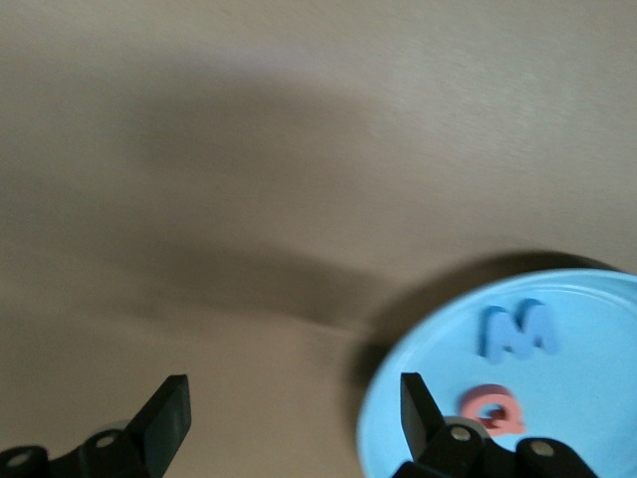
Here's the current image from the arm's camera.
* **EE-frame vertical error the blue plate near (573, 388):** 3.0 centimetres down
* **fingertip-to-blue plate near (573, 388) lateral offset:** 15.5 centimetres to the right
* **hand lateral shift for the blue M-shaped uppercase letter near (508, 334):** 10.8 centimetres to the right
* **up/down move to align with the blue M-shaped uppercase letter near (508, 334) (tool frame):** 0.7 centimetres up
